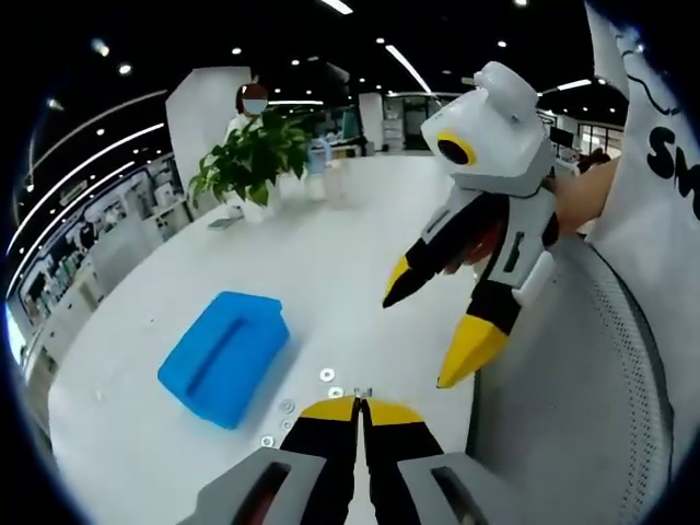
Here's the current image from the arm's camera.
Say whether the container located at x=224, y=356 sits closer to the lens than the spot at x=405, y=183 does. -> yes
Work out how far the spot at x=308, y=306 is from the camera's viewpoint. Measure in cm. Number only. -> 34.0
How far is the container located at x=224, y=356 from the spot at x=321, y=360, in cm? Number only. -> 14.5
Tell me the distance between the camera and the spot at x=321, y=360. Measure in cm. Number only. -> 26.3
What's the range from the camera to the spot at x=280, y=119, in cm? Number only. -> 50.9
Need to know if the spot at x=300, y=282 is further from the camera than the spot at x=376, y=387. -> yes
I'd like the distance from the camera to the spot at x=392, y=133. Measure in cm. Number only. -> 514.1
